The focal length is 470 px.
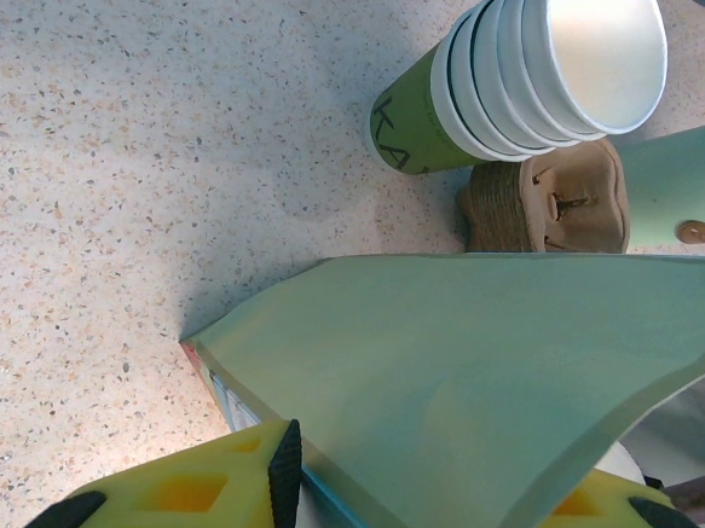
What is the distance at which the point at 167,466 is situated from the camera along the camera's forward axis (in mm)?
69

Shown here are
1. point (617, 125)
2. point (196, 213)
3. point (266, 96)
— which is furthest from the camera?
point (266, 96)

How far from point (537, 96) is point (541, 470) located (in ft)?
0.599

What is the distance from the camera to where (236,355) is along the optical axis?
0.192 metres

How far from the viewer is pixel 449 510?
2.59 inches

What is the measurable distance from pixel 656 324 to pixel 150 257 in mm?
258

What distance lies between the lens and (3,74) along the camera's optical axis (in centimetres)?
24.7

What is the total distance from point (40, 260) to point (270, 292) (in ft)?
0.402

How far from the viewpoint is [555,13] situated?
0.639 ft

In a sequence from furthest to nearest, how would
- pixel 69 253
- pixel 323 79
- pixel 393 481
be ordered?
pixel 323 79 → pixel 69 253 → pixel 393 481

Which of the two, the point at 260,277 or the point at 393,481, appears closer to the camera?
the point at 393,481

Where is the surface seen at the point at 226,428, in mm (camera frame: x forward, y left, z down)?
(294, 79, 103)

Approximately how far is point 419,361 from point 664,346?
0.169 feet

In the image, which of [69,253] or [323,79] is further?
[323,79]

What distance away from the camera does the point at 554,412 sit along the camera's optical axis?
0.252ft

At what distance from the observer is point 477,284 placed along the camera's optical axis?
146mm

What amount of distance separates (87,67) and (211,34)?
0.076 meters

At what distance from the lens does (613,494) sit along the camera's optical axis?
61 millimetres

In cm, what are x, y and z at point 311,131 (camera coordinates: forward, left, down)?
(32.8, 2.8, -9.2)

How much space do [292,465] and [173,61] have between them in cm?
27.7

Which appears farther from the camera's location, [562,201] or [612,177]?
[562,201]

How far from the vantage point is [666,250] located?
0.533 m

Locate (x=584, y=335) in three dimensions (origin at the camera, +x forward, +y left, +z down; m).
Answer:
(0.095, -0.048, 0.015)
